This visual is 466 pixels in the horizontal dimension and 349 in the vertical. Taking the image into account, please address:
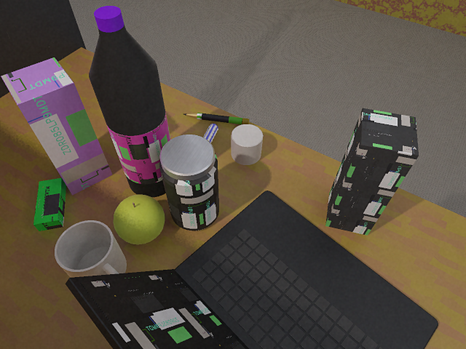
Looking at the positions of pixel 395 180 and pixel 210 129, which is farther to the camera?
pixel 210 129

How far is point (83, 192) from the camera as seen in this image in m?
0.630

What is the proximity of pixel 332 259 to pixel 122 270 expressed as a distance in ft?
1.035

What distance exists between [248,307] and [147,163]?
0.260 m

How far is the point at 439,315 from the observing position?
506mm

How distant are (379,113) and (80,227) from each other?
440mm

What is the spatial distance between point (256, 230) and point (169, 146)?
0.644 feet

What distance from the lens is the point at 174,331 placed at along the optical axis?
39.1 cm

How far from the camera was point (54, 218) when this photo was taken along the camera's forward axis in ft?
1.870

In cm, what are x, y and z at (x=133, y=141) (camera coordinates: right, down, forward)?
(-14.2, -4.7, 51.1)

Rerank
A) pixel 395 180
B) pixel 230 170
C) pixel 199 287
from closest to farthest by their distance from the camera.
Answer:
1. pixel 395 180
2. pixel 199 287
3. pixel 230 170

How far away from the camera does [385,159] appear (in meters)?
0.443

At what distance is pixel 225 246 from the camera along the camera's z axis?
554 millimetres

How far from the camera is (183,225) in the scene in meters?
0.571

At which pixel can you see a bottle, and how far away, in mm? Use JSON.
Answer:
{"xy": [129, 102], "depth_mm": 455}

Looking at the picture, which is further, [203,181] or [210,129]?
[210,129]

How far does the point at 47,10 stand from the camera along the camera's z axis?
0.787 m

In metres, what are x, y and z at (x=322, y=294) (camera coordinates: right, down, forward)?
(0.128, 0.172, 0.510)
